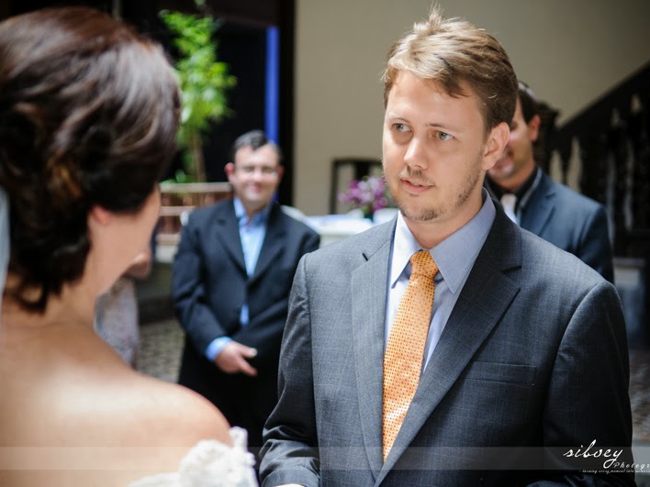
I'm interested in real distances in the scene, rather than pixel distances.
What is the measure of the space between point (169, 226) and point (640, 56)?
7.20 meters

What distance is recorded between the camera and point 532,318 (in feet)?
4.67

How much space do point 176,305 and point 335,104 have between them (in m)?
5.87

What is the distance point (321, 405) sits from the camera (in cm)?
151

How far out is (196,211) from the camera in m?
3.61

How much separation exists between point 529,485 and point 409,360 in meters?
0.31

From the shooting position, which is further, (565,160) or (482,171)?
(565,160)

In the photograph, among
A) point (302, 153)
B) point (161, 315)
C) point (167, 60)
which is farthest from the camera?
point (302, 153)

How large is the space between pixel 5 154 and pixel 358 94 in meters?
8.11

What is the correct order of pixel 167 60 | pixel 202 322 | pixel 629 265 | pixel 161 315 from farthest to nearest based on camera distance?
1. pixel 161 315
2. pixel 629 265
3. pixel 202 322
4. pixel 167 60

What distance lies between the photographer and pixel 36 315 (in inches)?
39.1

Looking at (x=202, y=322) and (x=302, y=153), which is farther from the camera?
(x=302, y=153)

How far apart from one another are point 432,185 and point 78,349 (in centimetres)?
77

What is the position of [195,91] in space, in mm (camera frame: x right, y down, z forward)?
(-2117, -2483, 12274)

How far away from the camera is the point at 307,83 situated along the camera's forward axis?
901cm

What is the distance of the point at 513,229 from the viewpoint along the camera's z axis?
1572 mm

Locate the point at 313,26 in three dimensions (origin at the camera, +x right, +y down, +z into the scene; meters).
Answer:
(-0.13, -2.51, 8.70)

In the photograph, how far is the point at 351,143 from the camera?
30.3 feet

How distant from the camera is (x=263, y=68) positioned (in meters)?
13.8

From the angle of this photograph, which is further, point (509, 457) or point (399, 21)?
point (399, 21)

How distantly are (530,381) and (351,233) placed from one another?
11.2 ft

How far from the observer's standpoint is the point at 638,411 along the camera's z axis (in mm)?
4301

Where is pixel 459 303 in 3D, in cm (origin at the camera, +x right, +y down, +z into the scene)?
(26, 12, 147)
